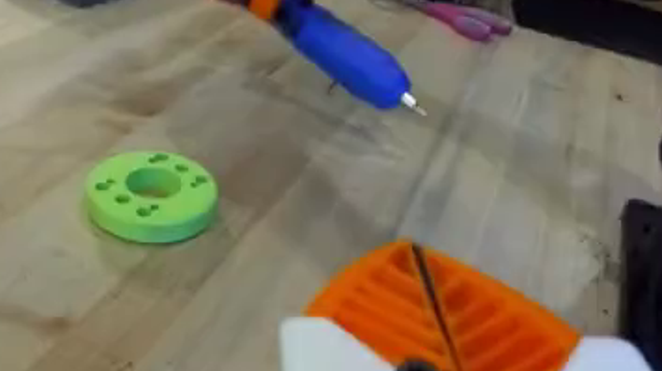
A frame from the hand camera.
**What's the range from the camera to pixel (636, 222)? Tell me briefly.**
The depth of pixel (636, 222) is 55.6 cm.

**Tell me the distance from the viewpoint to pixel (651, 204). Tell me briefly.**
Pixel (651, 204) appears at a camera distance of 60.6 cm.

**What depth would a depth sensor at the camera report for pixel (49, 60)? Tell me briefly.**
From where the picture was taken, pixel (49, 60) is about 62.1 cm away.

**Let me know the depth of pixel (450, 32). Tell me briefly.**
The estimated depth of pixel (450, 32) from the camera is 89.0 cm.

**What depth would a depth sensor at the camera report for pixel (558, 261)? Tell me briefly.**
Along the camera's viewing axis, pixel (558, 261) is 51.0 cm out.

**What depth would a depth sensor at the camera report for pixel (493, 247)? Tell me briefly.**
The camera is separated from pixel (493, 247) by 50.9 cm.

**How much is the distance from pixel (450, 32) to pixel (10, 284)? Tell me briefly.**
Straight-line distance, pixel (450, 32) to pixel (10, 284): 66.0 cm.

